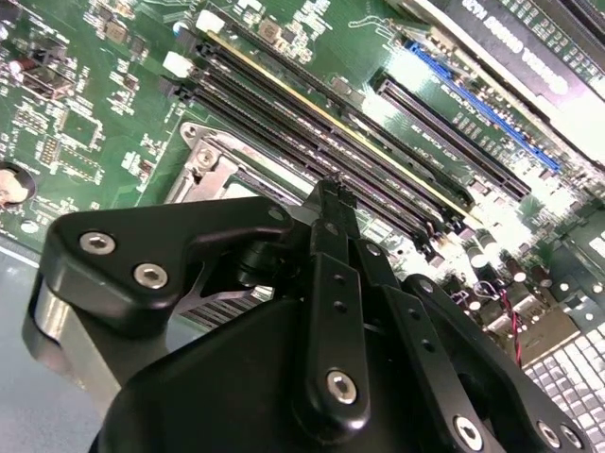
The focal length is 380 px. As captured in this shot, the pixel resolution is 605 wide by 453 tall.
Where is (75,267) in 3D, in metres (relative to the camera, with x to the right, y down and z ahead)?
(-0.040, 0.008, 0.066)

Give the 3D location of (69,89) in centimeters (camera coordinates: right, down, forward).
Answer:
(-10.5, -6.1, 16.7)

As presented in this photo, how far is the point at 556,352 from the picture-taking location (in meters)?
0.191

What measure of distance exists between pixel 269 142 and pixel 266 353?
0.392 feet

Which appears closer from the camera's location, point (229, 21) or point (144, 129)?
point (229, 21)

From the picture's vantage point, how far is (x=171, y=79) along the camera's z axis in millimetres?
149

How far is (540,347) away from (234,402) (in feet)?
0.651

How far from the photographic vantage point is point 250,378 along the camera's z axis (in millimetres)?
65

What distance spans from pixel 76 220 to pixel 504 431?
10.1cm

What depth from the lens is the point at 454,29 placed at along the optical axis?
89 millimetres

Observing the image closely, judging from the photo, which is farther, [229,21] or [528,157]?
[528,157]

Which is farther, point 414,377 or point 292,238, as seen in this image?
point 292,238

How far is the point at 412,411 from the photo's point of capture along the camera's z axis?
2.80 inches

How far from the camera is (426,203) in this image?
0.187 meters

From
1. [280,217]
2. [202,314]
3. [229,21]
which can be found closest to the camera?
[280,217]

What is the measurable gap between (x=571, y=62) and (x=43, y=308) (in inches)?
7.86

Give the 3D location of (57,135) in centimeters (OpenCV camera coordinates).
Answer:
(-11.9, -4.3, 18.0)

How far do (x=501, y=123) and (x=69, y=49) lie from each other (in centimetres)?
18.7

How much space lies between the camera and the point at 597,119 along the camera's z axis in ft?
0.324

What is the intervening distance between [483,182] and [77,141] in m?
0.200

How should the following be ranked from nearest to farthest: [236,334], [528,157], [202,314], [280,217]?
[236,334], [280,217], [528,157], [202,314]

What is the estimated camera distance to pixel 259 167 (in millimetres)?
182

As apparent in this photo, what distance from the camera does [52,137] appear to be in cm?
18.1
